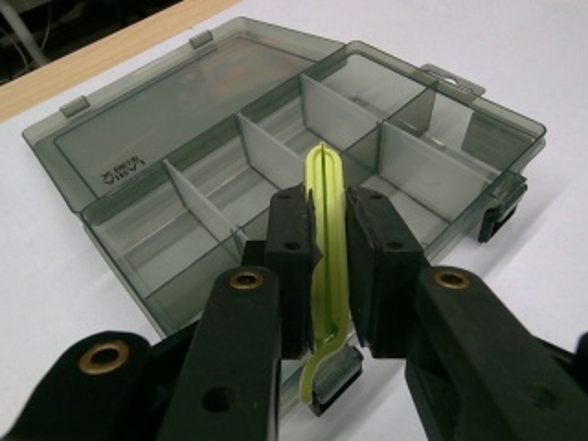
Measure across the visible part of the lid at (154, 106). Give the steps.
True size ~ 20.0 cm
Edges: (48, 172), (283, 27)
Apparent size = sqrt((283 - 48)**2 + (172 - 27)**2) = 276 px
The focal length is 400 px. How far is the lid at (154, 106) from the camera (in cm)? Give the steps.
Depth = focal length * true size / apparent size = 400 * 20.0 / 276 = 29.0 cm
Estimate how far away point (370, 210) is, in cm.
9.1
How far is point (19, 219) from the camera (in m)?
0.243
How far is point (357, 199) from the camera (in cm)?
9.6
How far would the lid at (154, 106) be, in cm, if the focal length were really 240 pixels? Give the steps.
Depth = focal length * true size / apparent size = 240 * 20.0 / 276 = 17.4 cm
